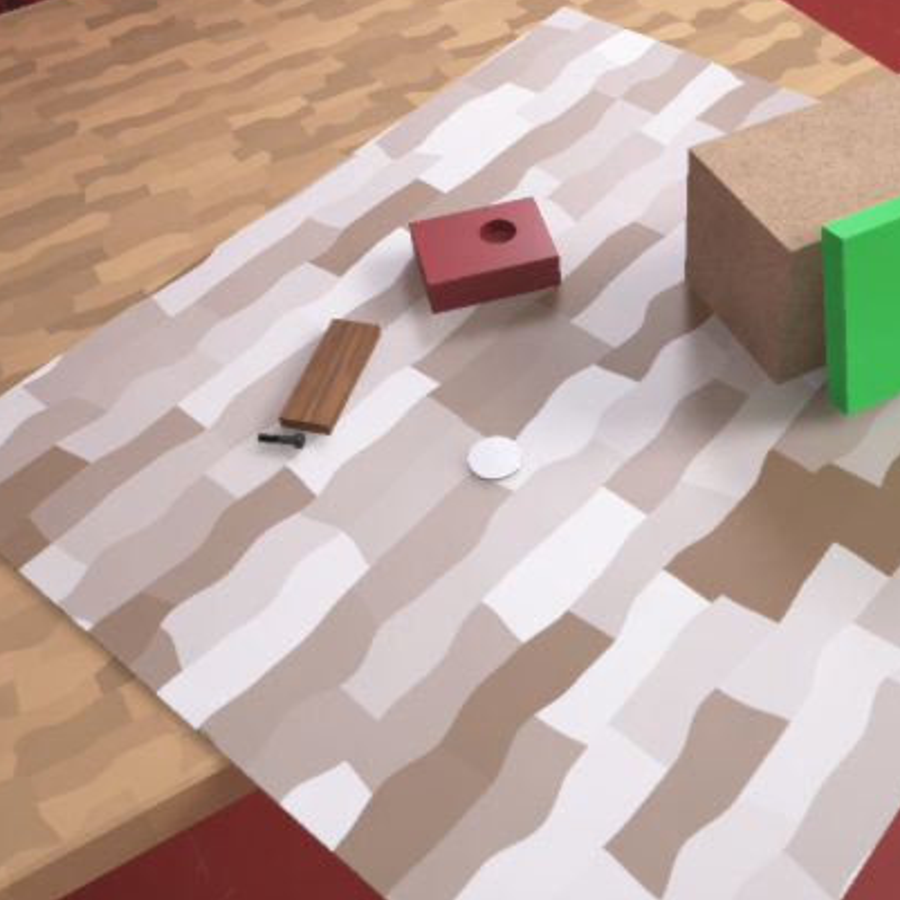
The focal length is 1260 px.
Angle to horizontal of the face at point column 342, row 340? 0 degrees
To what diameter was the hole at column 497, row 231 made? 0.019 metres
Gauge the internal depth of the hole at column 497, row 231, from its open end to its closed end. 0.007 metres
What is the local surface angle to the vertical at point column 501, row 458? 90 degrees
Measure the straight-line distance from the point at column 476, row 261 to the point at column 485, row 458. 0.108 metres
